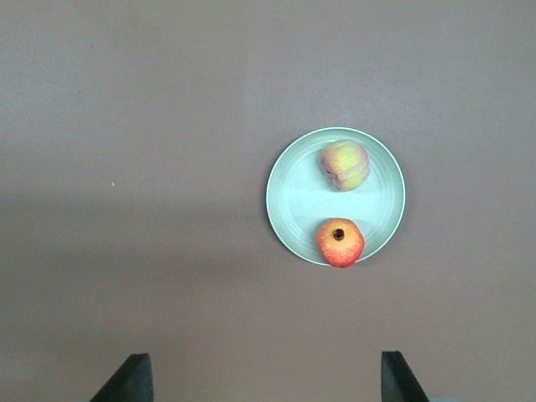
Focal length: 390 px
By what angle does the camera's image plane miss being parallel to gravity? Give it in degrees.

82

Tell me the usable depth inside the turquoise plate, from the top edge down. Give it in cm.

1.4

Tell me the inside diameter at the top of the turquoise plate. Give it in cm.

21.2

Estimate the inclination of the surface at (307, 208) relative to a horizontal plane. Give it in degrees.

2

